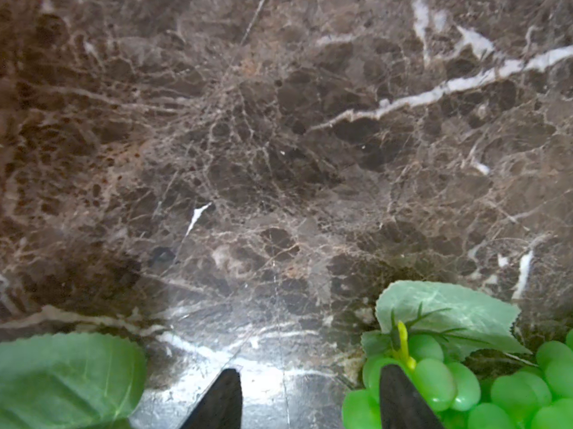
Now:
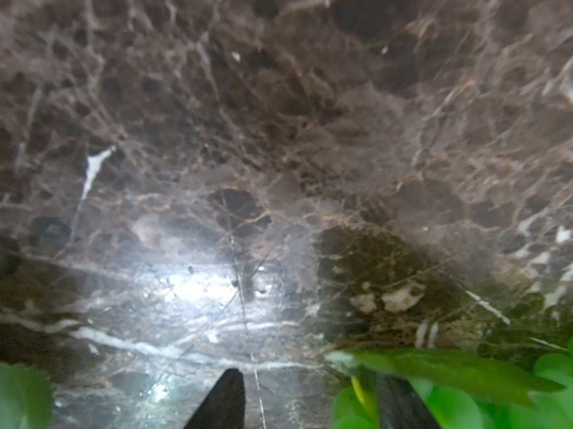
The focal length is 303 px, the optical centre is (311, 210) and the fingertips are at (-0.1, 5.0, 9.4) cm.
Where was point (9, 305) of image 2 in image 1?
[122, 312]
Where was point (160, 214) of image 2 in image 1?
[230, 245]
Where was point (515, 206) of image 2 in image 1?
[461, 239]
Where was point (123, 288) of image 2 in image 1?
[198, 299]
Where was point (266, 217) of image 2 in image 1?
[296, 247]
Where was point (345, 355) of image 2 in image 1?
[353, 363]
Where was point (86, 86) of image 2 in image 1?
[202, 169]
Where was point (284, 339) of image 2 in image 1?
[306, 347]
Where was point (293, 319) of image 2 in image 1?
[314, 328]
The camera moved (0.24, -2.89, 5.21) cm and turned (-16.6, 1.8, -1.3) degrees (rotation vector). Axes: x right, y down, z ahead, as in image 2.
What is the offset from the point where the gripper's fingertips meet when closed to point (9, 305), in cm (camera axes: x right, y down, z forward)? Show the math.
In image 1: (122, 312)
Lens distortion: small
Corrected for the turn = (122, 312) rotated by (16.6, -1.8, 1.3) degrees = (117, 217)
Parallax in x = 117 - 9 = 108 px
Pixels from centre = 117 - 311 = -194 px
Depth = (focal length * move right - pixels from centre * move ahead) / parallax = (303 * 0.24 - (-194) * 5.21) / 108 = (72.72 - (-1010.74)) / 108 = 1083.46 / 108 = 10.0 cm
Right of the camera = (x - centre x) * depth / focal length = (9 - 311) * 10.0 / 303 = -10.0 cm
Down from the camera = (y - centre y) * depth / focal length = (305 - 210) * 10.0 / 303 = 3.1 cm
From the fingertips = (right, down, depth) - fingertips = (-10.0, 3.1, 10.0) - (-0.1, 5.0, 9.4) = (-9.9, -1.9, 0.6) cm
Between the fingers? no
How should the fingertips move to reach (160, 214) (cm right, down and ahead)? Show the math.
In image 1: (230, 245)
Lens distortion: small
Corrected for the turn = (230, 245) rotated by (16.6, -1.8, 1.3) degrees = (219, 154)
Parallax in y = 154 - 214 = -60 px
Pixels from centre = 154 - 210 = -56 px
Depth = (focal length * move down - pixels from centre * move ahead) / parallax = (303 * (-2.89) - (-56) * 5.21) / (-60) = (-875.67 - (-291.76)) / (-60) = -583.91 / (-60) = 9.7 cm
Right of the camera = (x - centre x) * depth / focal length = (160 - 311) * 9.7 / 303 = -4.8 cm
Down from the camera = (y - centre y) * depth / focal length = (214 - 210) * 9.7 / 303 = 0.1 cm
From the fingertips = (right, down, depth) - fingertips = (-4.8, 0.1, 9.7) - (-0.1, 5.0, 9.4) = (-4.7, -4.9, 0.3) cm
Between the fingers? no
